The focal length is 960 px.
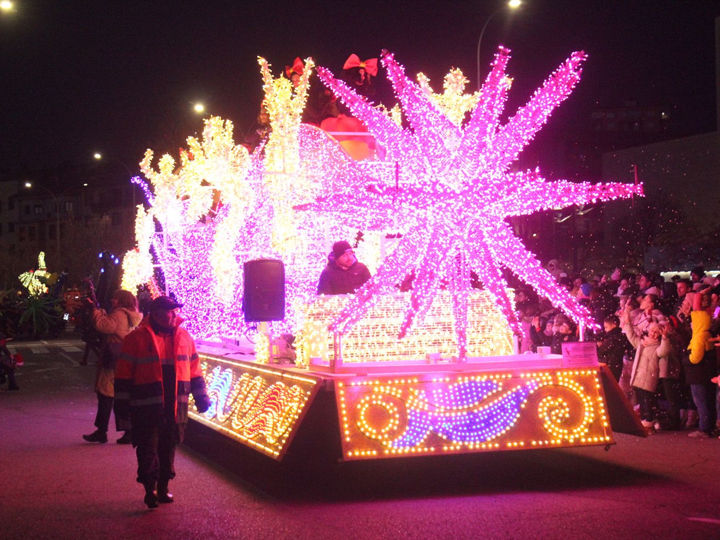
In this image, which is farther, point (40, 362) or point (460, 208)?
point (40, 362)

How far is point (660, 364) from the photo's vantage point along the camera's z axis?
12576 millimetres

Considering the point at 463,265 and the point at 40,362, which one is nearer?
the point at 463,265

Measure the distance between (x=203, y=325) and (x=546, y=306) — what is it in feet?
20.1

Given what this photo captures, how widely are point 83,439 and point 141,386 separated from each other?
4489 mm

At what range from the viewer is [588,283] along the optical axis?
18.8 metres

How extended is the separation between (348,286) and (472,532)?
13.6 ft

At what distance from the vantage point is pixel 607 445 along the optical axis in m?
9.52

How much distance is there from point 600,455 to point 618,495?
2.34m

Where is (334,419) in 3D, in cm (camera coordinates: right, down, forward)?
(-25, 144, 923)

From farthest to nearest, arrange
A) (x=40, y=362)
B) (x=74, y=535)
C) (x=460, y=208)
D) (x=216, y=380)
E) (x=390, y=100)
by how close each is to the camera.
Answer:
(x=40, y=362), (x=390, y=100), (x=216, y=380), (x=460, y=208), (x=74, y=535)

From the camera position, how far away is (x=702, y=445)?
1119 centimetres

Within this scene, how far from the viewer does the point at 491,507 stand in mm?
8084

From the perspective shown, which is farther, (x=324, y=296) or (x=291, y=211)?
(x=291, y=211)

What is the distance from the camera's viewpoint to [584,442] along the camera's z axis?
9.29 m

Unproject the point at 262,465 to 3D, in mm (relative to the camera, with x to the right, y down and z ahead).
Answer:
(-1078, 2156, 10575)

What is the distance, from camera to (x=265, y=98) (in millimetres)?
12806

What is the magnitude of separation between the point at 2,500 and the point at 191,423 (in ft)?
17.1

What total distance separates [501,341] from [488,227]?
1340 mm

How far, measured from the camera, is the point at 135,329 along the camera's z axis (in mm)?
8377

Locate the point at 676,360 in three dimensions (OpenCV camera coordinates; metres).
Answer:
(4.10, 1.17, 12.48)

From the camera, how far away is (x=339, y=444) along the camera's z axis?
865 cm

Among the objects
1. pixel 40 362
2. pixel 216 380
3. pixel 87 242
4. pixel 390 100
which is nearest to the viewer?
pixel 216 380
